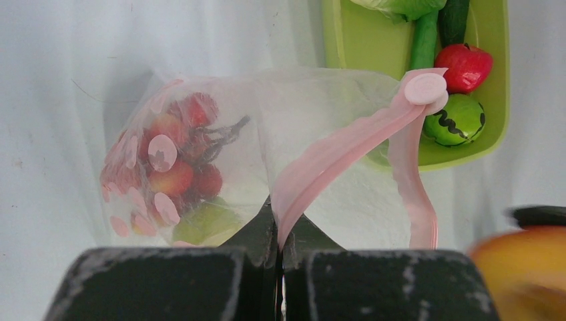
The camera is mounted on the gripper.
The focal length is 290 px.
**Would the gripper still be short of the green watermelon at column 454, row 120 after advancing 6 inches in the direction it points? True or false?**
True

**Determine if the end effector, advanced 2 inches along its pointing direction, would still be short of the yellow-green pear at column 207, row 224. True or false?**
True

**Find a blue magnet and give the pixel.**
No blue magnet visible

